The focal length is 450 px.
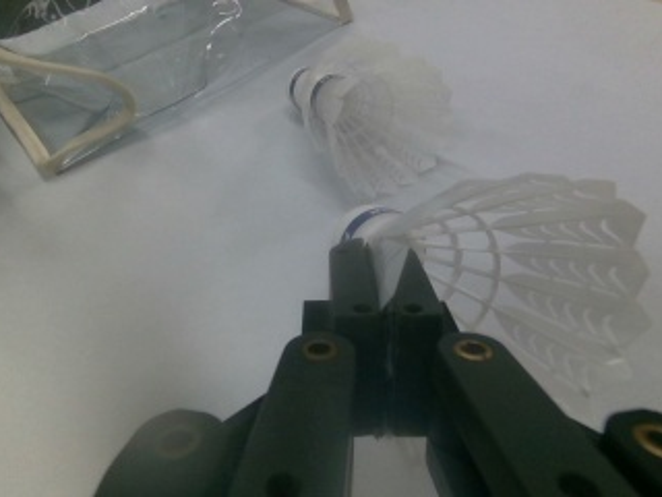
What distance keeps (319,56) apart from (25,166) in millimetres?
210

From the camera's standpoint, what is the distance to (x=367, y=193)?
22.1 centimetres

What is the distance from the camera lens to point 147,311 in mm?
196

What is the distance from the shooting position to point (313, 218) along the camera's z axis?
21.8cm

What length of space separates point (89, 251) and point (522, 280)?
20.2cm

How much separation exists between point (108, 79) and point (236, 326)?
0.574 feet

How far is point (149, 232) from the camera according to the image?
23.0 cm

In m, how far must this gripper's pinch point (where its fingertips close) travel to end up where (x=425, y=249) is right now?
0.031

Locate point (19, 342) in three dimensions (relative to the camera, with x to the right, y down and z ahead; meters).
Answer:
(-0.138, 0.042, 0.197)

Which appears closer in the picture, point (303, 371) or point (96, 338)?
point (303, 371)

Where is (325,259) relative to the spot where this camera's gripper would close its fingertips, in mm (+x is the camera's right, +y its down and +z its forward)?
(-10, -1, 88)

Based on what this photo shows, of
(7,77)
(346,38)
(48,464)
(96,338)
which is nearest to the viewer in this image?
(48,464)

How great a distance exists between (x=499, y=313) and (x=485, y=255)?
0.73 inches

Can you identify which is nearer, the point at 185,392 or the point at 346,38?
the point at 185,392

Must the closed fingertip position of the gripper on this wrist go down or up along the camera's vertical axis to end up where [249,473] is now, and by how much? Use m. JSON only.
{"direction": "down", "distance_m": 0.018}

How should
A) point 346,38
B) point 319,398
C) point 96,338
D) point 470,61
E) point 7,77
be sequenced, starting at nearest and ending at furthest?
point 319,398, point 96,338, point 470,61, point 346,38, point 7,77

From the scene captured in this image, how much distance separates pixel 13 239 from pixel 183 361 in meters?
0.143

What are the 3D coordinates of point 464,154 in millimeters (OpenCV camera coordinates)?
(68, -48, 230)

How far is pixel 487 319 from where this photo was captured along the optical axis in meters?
0.141

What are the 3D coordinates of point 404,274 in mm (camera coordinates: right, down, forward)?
(16, 5, 96)

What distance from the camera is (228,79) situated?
1.045 feet

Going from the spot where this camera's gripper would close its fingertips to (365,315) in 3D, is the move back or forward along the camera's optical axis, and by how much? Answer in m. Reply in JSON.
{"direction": "back", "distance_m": 0.032}

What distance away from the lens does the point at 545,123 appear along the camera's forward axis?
23.5 centimetres

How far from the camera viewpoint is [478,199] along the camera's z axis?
5.67 inches

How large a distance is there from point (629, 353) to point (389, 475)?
0.090 metres

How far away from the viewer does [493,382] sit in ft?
0.209

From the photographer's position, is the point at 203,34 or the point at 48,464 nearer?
the point at 48,464
